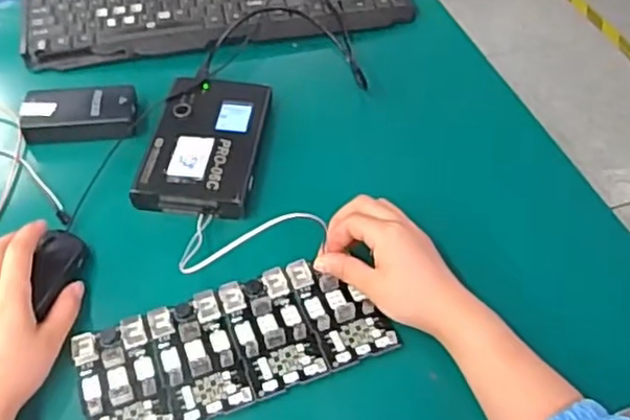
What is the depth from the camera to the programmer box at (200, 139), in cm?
62.5
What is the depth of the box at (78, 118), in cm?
64.7
